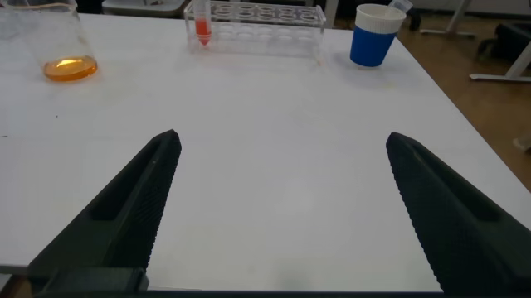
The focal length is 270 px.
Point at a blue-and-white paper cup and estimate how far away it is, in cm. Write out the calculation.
Location: (378, 17)
Edge pixels: (353, 32), (393, 38)
Size in the image = sqrt((393 - 353)^2 + (38 - 32)^2) = 40 px
Physical size: about 6.6 cm
Distance from the camera = focal length * physical size / size in the image = 270 * 6.6 / 40 = 44.5 cm
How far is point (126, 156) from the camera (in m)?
0.31
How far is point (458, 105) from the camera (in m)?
1.76
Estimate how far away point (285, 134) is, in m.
0.35
